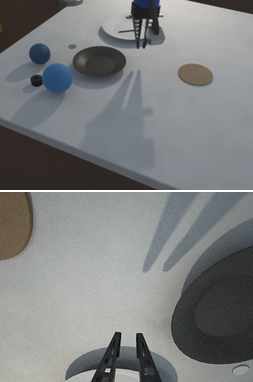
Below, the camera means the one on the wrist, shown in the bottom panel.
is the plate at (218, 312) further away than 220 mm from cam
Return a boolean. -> false
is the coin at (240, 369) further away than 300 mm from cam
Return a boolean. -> false
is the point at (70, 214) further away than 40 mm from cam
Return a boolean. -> true
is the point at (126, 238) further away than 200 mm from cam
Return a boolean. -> false
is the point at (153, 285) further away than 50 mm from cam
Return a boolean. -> true
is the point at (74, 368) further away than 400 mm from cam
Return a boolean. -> false
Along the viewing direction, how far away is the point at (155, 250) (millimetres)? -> 110 mm
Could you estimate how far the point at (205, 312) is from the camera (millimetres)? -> 134 mm
